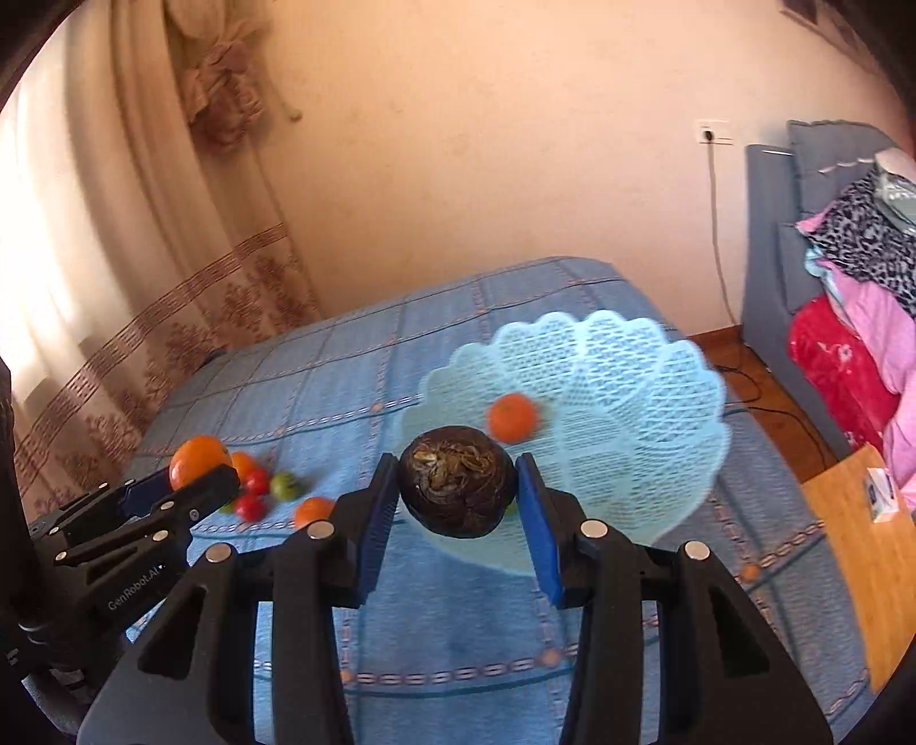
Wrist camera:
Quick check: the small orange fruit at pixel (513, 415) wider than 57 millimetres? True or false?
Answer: false
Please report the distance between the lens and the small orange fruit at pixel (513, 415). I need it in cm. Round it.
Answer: It's 25 centimetres away.
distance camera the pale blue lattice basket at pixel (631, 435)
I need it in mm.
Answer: The pale blue lattice basket at pixel (631, 435) sits about 230 millimetres away.
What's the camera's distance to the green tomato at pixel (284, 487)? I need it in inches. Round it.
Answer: That's 11 inches.
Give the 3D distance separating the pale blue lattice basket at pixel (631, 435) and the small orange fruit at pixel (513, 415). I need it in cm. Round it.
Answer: Just about 9 centimetres.
